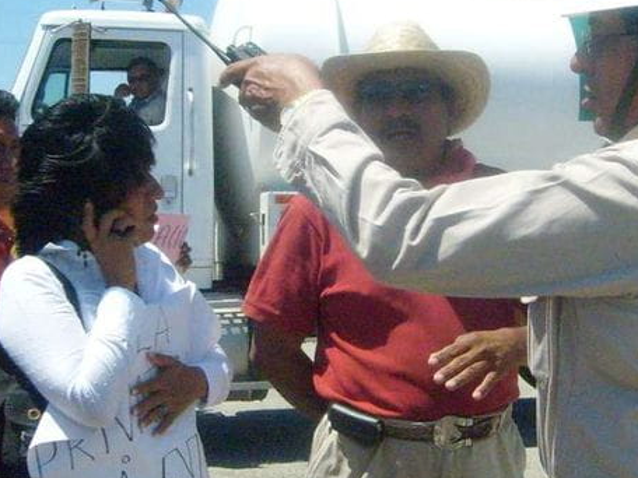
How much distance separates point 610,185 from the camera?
5.94ft

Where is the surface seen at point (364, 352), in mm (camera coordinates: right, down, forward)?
(109, 274, 3081)

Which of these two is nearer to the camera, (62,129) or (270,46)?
(62,129)

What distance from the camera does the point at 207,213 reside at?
8.43 m

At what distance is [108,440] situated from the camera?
2599mm

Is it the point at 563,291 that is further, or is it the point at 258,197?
the point at 258,197

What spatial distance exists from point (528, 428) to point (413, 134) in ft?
20.7

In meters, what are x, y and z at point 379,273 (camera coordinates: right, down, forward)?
(0.09, 0.05, 1.90)

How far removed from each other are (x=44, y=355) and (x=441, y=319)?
3.15ft

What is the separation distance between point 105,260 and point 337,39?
18.4ft

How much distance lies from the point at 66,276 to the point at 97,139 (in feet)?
0.99

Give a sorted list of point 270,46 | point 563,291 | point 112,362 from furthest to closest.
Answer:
point 270,46 > point 112,362 > point 563,291

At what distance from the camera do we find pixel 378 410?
3035 mm

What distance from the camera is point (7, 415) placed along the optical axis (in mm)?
2578

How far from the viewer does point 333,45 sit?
26.9 ft

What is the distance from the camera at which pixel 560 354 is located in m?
1.99

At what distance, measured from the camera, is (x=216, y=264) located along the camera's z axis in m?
8.62

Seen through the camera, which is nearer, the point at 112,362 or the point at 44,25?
the point at 112,362

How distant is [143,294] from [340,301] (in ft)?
1.75

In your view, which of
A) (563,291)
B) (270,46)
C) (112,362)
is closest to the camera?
(563,291)

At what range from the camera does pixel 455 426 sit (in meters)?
3.02

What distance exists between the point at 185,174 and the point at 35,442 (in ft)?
19.4

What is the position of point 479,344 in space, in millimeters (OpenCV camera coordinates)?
(340, 224, 2706)
